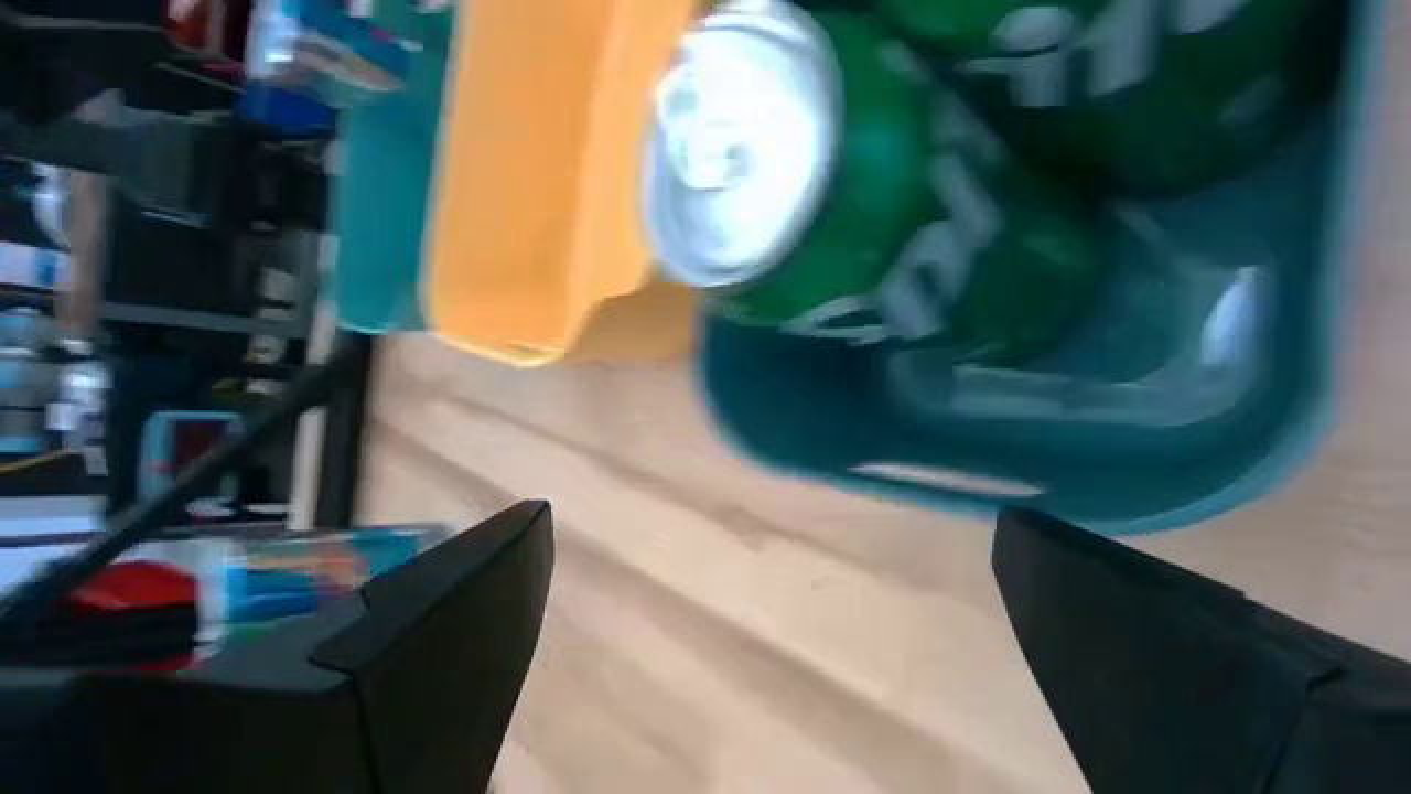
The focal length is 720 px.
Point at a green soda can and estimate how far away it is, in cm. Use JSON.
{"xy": [860, 228], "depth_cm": 13.1}
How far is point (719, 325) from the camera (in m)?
0.209
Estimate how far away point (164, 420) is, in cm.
225.9
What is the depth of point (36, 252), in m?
2.071
